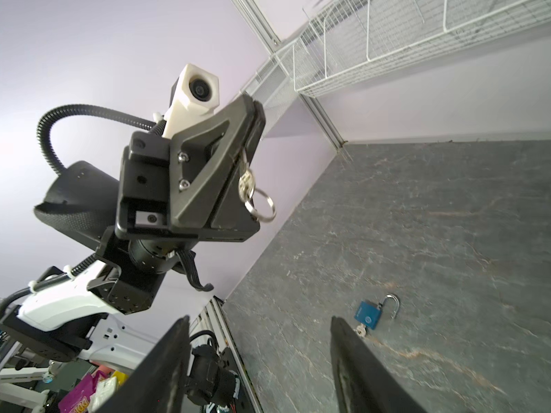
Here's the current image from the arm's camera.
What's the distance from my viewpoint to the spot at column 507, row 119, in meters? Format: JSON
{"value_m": 0.505}

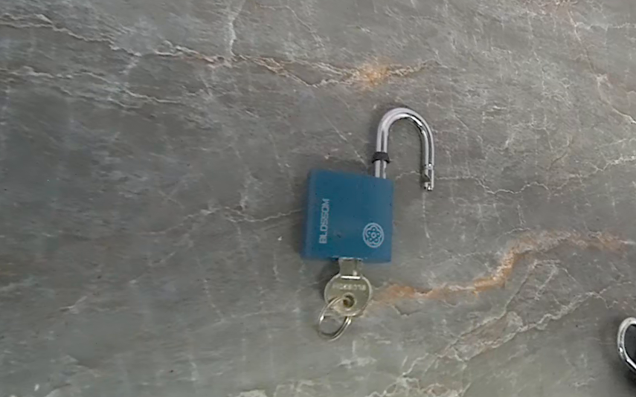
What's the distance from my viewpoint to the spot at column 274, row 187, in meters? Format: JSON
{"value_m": 0.230}

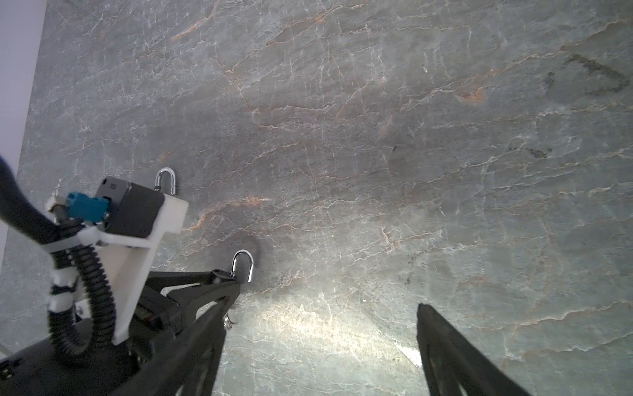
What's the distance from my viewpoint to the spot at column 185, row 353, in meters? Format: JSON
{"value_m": 0.074}

